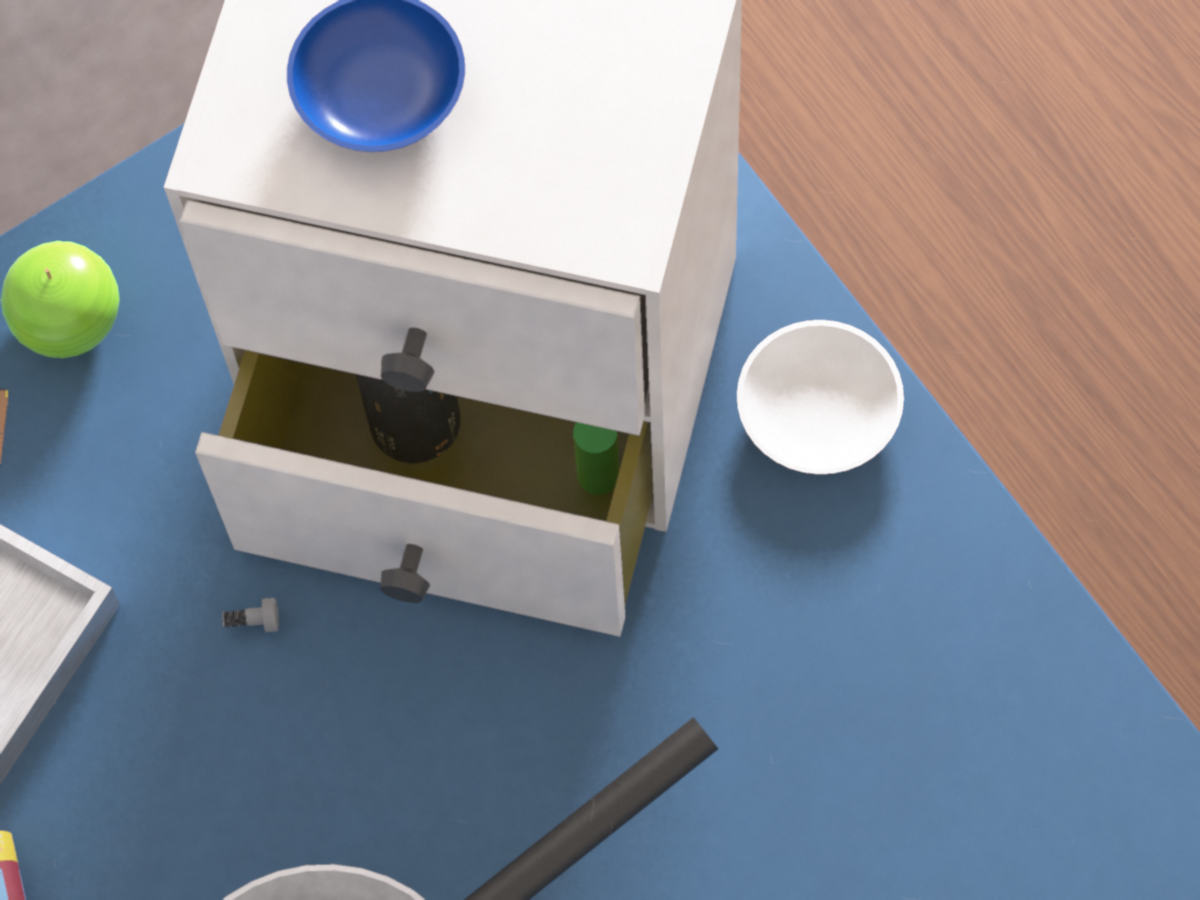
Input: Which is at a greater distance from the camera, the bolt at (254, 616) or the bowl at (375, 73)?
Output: the bolt
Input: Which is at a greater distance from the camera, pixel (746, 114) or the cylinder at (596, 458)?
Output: pixel (746, 114)
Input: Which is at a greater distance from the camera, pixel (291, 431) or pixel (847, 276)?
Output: pixel (847, 276)
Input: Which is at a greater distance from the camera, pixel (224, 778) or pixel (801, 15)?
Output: pixel (801, 15)
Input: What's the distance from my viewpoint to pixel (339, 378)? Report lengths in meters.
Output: 1.86 m
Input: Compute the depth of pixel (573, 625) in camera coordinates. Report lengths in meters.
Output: 1.80 m
